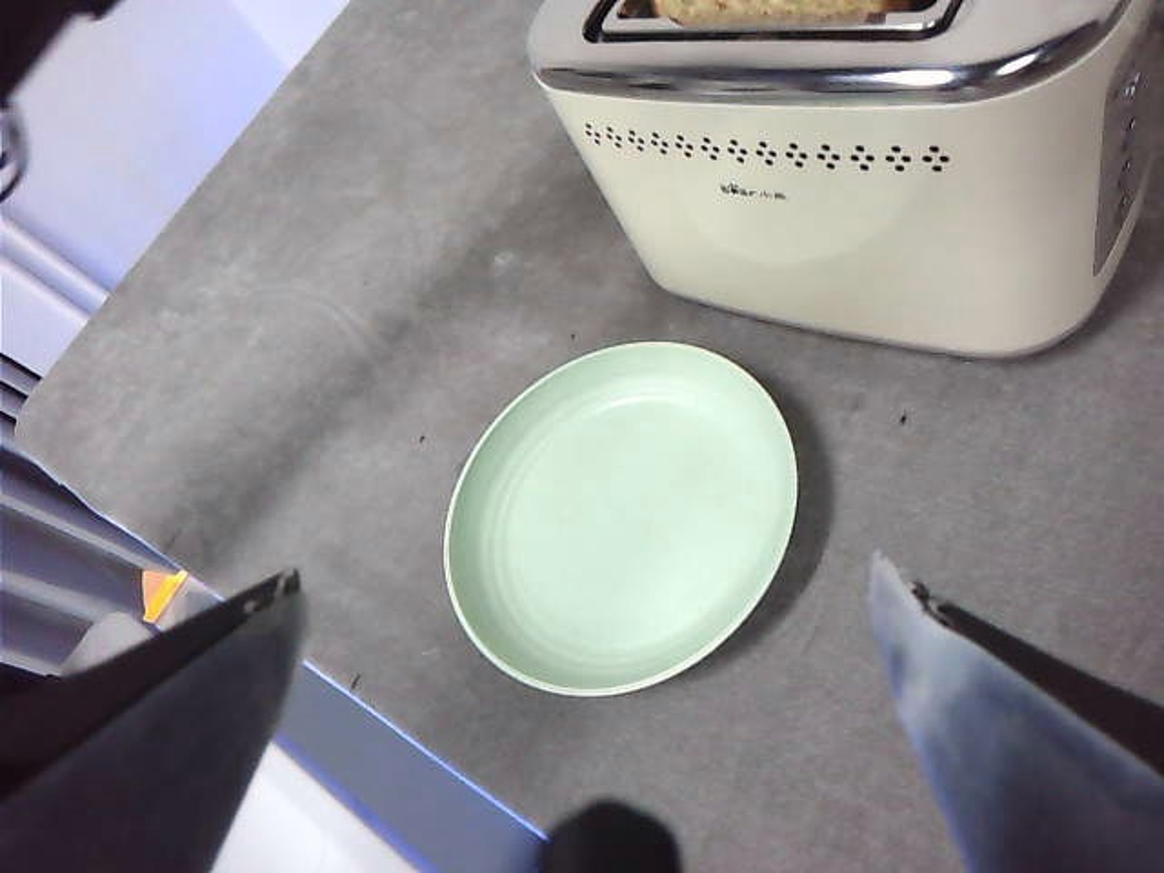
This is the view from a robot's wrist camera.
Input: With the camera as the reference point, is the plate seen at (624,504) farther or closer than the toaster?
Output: Farther.
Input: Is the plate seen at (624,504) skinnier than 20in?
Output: Yes.
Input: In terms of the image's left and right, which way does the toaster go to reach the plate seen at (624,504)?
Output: Left.
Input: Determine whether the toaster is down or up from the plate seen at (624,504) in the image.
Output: Up.
